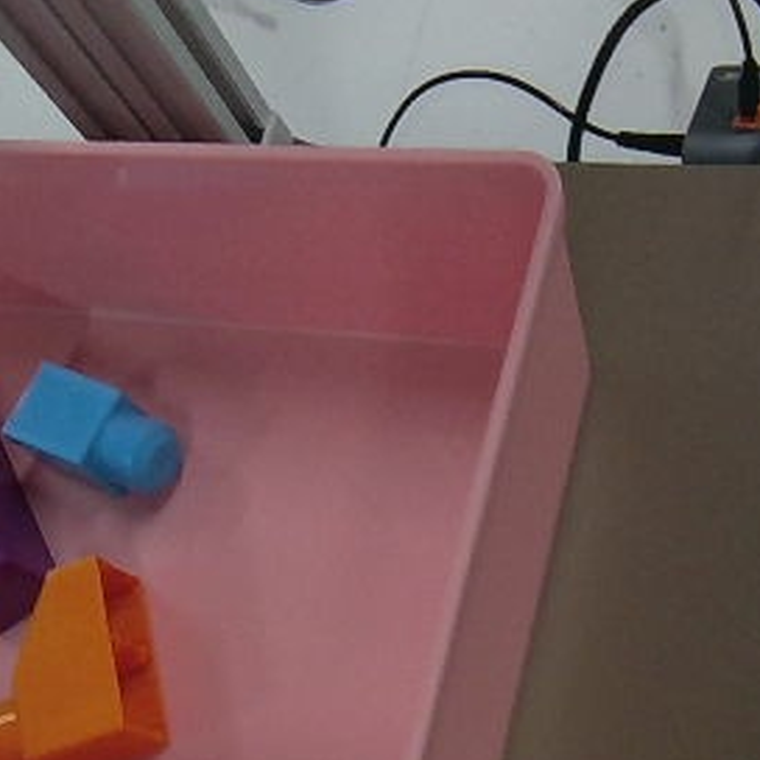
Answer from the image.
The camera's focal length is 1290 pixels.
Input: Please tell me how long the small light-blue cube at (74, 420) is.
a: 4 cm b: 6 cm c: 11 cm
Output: b: 6 cm
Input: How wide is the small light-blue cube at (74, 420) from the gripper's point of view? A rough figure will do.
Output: 3 cm
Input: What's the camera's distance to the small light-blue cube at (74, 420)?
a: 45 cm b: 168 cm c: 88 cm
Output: a: 45 cm
